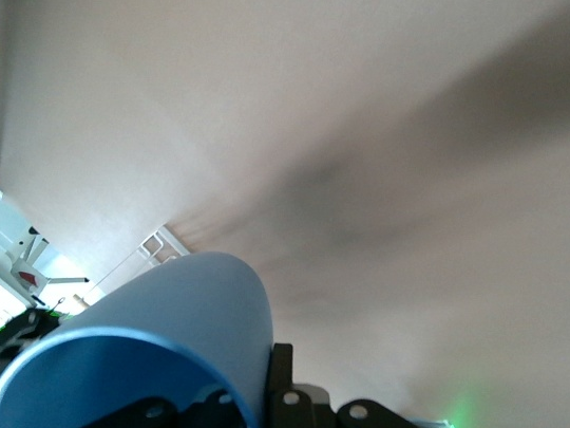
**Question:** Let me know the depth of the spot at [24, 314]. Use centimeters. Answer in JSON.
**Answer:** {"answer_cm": 37}

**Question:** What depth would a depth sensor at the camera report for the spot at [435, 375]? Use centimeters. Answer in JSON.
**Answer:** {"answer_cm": 58}

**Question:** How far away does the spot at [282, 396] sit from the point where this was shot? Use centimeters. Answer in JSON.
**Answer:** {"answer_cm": 12}

